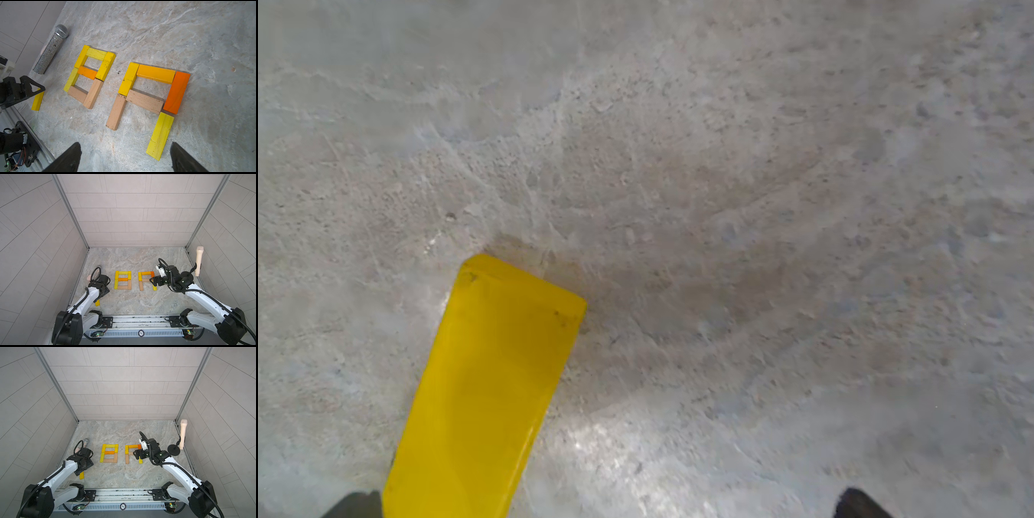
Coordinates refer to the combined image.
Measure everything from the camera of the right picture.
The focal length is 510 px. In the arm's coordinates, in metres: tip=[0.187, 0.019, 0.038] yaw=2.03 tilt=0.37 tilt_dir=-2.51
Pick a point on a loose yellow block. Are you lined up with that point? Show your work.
Loose yellow block: at (478, 433)
Going straight down, the gripper lands at: (612, 422)
Offset right in the image ~ -0.029 m
Offset up in the image ~ 0.003 m
Image right, in the arm's axes = (cos(yaw), sin(yaw)) = (cos(2.03), sin(2.03)) = (-0.443, 0.896)
Image up, in the arm's axes = (-sin(yaw), cos(yaw)) = (-0.896, -0.443)
Move = offset right * image right + offset up * image up = -0.029 * (-0.443, 0.896) + 0.003 * (-0.896, -0.443) = (0.010, -0.027) m
Goal = tip + move = (0.187, 0.019) + (0.010, -0.027) = (0.197, -0.008) m
Length of the move = sqrt(0.010**2 + (-0.027)**2) = 0.029 m
Lined up (within 0.02 m)? 0.029 >= 0.02, so no
